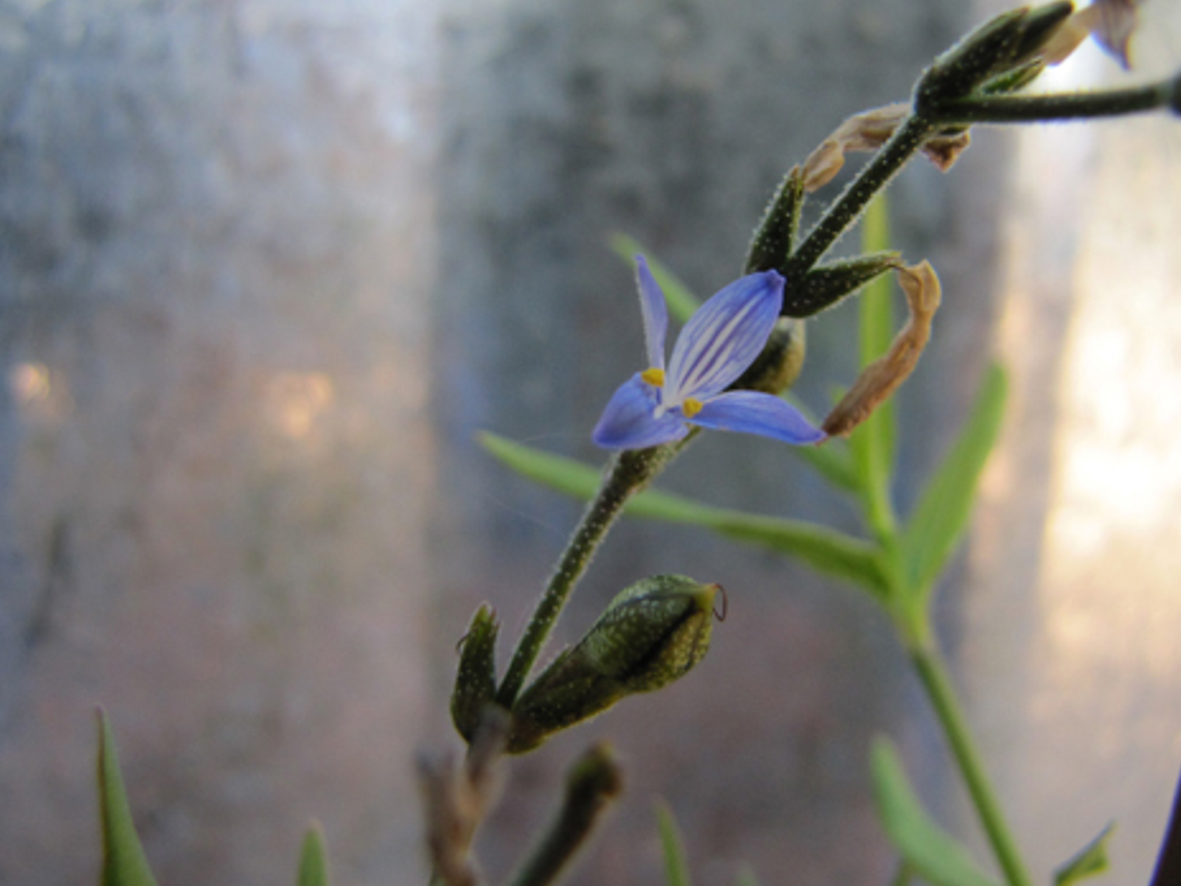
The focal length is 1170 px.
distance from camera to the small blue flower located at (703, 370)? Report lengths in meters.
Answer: About 0.045 m.
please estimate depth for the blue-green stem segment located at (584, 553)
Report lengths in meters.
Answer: About 0.044 m.
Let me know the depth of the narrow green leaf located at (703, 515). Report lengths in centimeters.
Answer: About 7.4 cm.
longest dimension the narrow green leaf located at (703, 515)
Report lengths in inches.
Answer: About 1.0 in.
